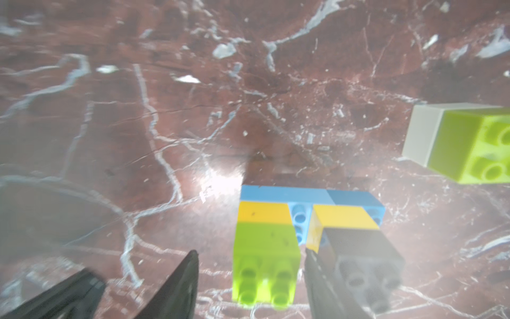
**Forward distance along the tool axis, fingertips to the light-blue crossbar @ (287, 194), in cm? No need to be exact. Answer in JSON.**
{"value_cm": 4}

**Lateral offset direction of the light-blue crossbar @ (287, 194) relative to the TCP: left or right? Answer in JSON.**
{"value": "right"}

